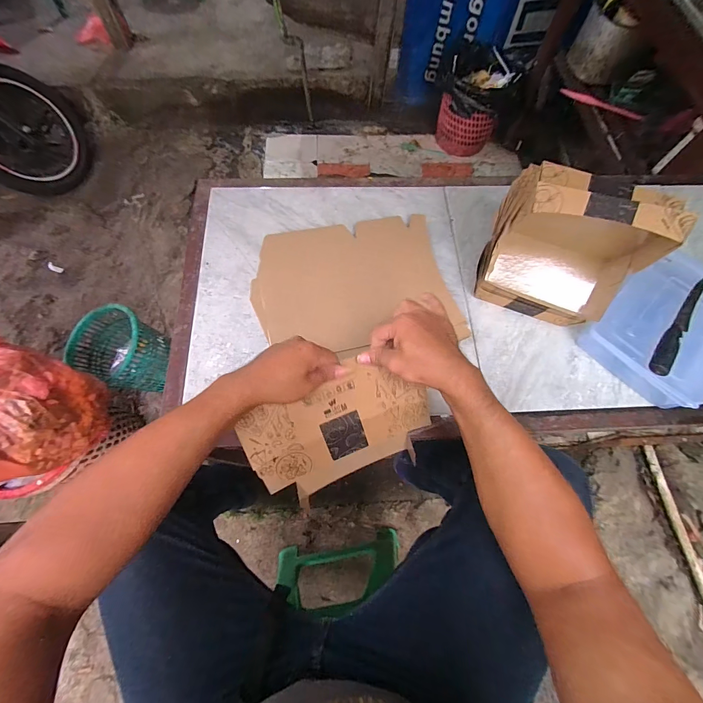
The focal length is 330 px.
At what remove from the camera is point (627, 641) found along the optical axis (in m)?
0.268

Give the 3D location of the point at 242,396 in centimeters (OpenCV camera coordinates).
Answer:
(-11.9, 4.9, 36.3)

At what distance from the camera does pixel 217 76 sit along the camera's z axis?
1586 mm

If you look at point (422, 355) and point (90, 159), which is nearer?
point (422, 355)

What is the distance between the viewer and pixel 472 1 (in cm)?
140.7

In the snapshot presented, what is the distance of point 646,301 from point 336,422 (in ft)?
1.937

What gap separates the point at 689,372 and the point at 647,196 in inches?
11.94

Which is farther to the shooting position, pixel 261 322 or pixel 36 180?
pixel 36 180

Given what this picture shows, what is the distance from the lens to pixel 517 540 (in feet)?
1.126

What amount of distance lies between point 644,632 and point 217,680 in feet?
1.538

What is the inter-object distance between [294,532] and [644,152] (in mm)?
1737

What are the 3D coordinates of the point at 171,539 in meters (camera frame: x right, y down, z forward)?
(-0.260, 0.271, 0.481)

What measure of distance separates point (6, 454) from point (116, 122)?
5.573 feet

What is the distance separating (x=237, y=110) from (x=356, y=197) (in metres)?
1.357

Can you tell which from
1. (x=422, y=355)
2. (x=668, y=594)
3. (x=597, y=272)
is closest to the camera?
(x=422, y=355)

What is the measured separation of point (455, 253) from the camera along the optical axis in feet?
2.188

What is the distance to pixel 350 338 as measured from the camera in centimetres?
58.4

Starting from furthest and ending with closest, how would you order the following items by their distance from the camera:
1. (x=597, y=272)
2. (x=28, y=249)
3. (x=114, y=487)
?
(x=28, y=249), (x=597, y=272), (x=114, y=487)

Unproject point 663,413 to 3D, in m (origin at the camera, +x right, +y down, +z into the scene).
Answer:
(0.526, 0.104, 0.563)

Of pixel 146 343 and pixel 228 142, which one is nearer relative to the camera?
pixel 146 343

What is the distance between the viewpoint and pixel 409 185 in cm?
73.4

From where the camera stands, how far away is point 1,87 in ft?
4.646

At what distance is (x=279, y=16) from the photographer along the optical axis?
1.293 metres
